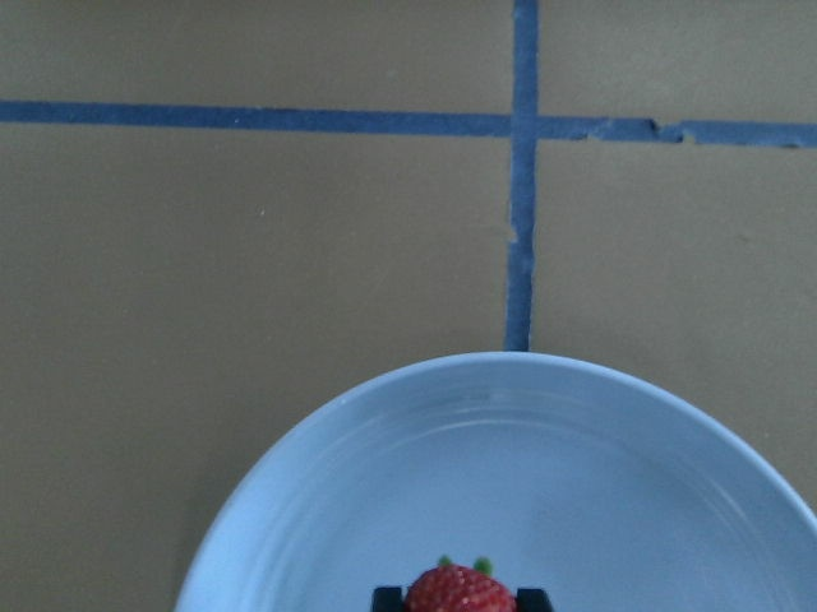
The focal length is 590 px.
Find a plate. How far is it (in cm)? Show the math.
Pixel: (605, 496)
Edges: (243, 481), (784, 481)
Span in the image = 784 − 243 = 541 px
Real span ≈ 17.8 cm
Distance = focal length × real span / span in the image = 590 × 17.8 / 541 = 19.4 cm
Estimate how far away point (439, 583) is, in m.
0.150
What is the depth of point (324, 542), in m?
0.213
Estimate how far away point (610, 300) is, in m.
0.227
